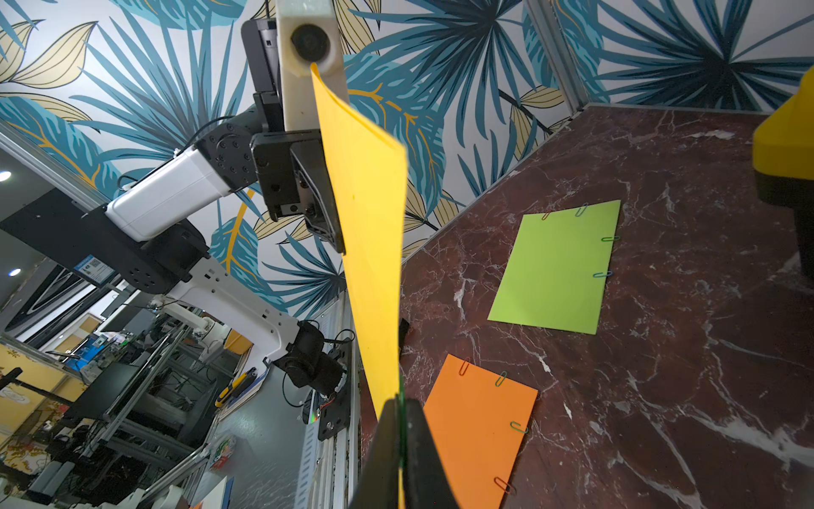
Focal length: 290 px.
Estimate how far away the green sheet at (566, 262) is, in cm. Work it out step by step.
Real size ≈ 15.1 cm
Endpoints: (512, 249), (608, 273)
Size in the image = √((608 - 512)² + (273 - 249)²) = 99 px
Distance from the camera = focal length × real size / size in the image = 290 × 15.1 / 99 = 44.2 cm
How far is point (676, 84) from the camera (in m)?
0.469
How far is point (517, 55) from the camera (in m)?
0.654
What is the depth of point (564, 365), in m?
0.335
